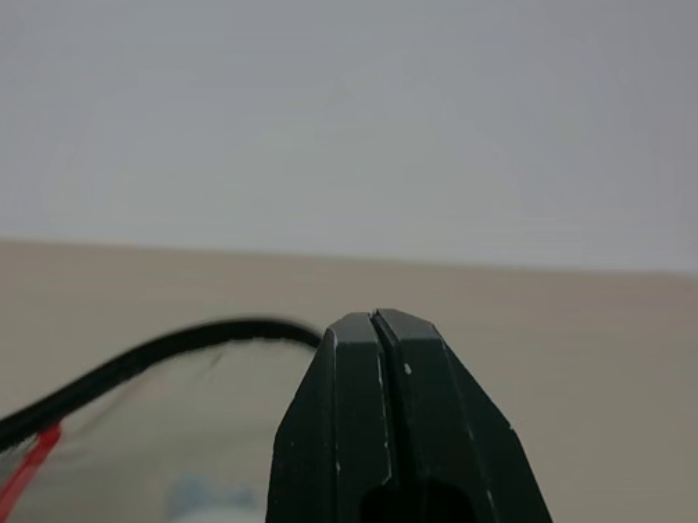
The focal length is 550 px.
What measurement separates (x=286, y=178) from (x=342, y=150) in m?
0.07

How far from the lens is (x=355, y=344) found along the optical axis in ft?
0.27

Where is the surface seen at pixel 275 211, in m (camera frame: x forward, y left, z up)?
(0.662, 0.089, 0.060)

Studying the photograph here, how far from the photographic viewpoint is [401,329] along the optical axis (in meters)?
0.08

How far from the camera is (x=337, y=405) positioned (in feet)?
0.23

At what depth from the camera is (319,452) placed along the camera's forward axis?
64mm

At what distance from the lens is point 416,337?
0.265ft

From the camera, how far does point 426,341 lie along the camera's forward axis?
3.15 inches

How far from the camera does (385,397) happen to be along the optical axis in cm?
7.2

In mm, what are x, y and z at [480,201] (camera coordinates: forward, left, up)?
(645, -150, 68)

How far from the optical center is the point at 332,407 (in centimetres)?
7.0

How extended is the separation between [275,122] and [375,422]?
23.53 inches

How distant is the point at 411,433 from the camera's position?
65 millimetres

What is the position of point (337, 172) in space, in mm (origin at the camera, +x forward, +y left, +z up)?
(644, 14, 102)
